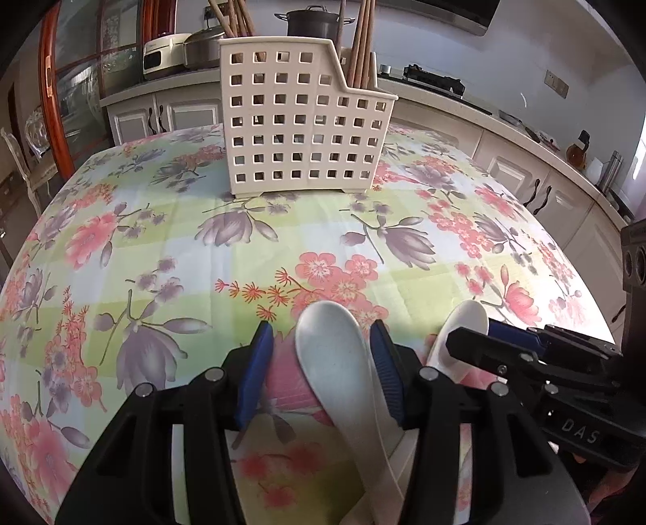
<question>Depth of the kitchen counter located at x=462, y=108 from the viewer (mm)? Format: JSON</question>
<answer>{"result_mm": 485}</answer>
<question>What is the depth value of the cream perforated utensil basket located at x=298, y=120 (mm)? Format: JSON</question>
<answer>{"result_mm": 179}</answer>
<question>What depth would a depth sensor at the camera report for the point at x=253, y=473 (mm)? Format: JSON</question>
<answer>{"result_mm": 88}</answer>
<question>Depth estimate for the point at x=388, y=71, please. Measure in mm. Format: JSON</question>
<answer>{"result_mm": 553}</answer>
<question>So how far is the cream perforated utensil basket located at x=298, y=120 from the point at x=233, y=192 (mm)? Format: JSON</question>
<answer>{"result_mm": 89}</answer>
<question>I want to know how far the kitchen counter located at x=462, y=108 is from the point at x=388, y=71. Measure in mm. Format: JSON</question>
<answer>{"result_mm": 248}</answer>
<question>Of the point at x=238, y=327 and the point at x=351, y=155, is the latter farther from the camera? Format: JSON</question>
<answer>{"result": true}</answer>
